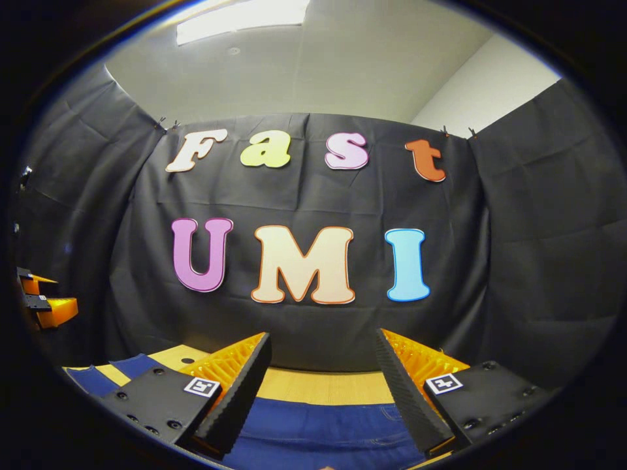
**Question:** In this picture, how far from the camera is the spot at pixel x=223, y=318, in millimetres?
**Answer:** It's roughly 655 mm from the lens.

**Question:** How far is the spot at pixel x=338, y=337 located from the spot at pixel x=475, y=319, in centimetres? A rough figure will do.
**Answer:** Looks like 62 cm.

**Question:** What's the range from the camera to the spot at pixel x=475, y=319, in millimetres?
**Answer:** It's 628 mm away.

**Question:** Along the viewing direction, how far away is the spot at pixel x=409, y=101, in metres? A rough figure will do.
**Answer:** Its depth is about 1.35 m.

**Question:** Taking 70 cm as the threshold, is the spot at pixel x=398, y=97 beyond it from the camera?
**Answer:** yes

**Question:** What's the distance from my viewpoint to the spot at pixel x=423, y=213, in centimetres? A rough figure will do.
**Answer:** Roughly 72 cm from the viewpoint.

